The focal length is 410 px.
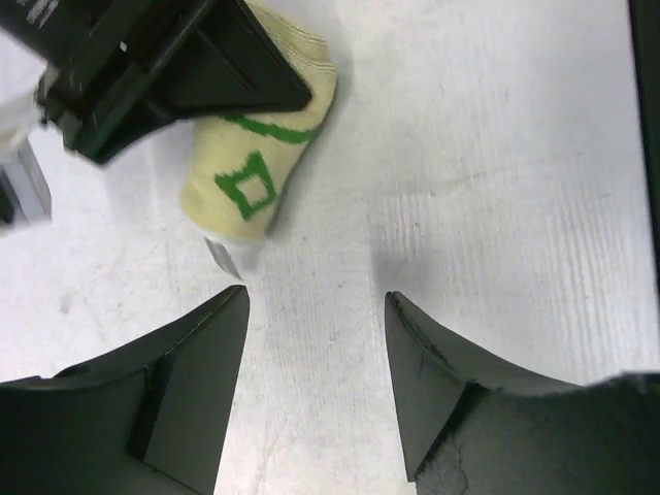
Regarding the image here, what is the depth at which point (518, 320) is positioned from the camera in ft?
0.76

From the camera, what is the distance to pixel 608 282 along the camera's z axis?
21.4 cm

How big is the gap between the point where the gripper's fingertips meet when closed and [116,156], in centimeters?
11.7

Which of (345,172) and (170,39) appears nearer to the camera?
(170,39)

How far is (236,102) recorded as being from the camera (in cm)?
20.7

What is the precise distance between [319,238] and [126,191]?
0.17 m

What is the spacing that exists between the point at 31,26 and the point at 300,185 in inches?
6.25

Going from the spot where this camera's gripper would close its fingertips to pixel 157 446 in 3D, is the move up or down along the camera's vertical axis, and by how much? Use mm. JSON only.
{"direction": "down", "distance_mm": 19}

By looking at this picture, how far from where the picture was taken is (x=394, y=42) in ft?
0.81

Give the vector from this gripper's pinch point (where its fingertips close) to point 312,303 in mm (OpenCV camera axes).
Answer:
(-5, 18, 127)

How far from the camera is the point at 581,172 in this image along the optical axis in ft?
0.71

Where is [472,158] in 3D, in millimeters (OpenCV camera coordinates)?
(84, -55, 235)

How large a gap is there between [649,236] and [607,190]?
31mm

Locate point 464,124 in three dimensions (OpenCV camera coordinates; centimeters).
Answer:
(8.0, -7.5, 23.6)

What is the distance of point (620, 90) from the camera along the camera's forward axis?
0.683ft

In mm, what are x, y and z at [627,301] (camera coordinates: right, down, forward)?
(158, 26, 212)

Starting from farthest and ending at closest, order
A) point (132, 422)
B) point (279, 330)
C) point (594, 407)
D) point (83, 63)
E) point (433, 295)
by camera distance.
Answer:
point (279, 330), point (433, 295), point (83, 63), point (132, 422), point (594, 407)

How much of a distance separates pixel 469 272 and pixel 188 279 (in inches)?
8.08

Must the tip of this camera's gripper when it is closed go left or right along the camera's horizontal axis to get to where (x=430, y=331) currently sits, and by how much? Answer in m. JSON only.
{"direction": "right", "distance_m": 0.030}

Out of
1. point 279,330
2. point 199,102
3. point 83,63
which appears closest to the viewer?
point 83,63

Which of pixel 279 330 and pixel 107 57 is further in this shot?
pixel 279 330

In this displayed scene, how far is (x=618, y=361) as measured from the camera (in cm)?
21.4

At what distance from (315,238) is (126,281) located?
0.17m

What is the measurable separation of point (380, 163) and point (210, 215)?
4.25 inches

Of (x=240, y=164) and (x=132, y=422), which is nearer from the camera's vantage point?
(x=132, y=422)

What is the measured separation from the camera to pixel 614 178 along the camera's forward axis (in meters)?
0.21

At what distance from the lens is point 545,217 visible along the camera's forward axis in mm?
224
